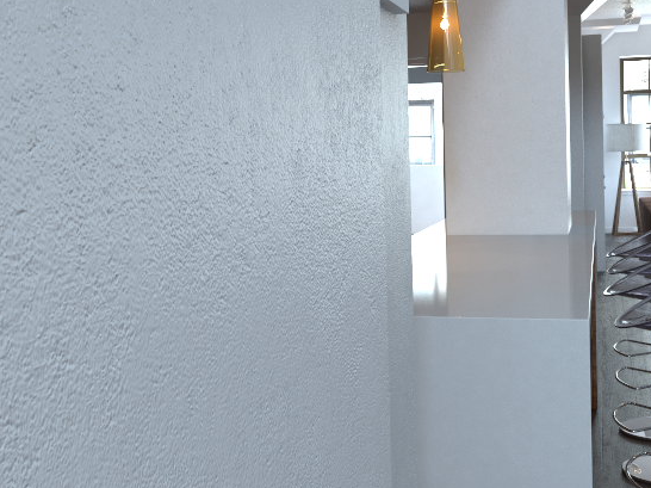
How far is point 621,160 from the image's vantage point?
51.7 feet

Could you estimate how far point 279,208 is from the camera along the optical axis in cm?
54

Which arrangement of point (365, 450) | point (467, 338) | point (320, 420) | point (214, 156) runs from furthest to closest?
1. point (467, 338)
2. point (365, 450)
3. point (320, 420)
4. point (214, 156)

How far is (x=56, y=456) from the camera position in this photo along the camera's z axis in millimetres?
319

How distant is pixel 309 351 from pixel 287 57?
164 mm

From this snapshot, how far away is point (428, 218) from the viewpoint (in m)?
16.2

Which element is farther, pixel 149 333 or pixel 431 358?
pixel 431 358

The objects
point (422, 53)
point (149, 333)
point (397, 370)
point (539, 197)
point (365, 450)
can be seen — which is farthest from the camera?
point (422, 53)

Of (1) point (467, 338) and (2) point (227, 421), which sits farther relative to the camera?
(1) point (467, 338)

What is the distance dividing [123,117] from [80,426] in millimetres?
105

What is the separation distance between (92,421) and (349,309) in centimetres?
36

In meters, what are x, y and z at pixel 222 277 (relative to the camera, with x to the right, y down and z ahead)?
(-0.04, 0.01, 0.46)

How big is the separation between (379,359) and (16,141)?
520 mm

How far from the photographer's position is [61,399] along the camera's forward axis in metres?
0.32

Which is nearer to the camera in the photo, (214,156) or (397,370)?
(214,156)

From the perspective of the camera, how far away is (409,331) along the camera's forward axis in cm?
148

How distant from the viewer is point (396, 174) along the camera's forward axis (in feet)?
4.58

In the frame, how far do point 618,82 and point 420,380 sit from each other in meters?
13.4

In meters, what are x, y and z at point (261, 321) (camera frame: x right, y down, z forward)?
(-0.03, 0.04, 0.51)

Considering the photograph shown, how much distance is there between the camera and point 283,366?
1.79 ft

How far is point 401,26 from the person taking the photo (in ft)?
4.72

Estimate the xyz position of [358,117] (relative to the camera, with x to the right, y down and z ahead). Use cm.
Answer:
(2, -9, 72)

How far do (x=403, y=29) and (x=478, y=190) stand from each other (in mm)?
3968
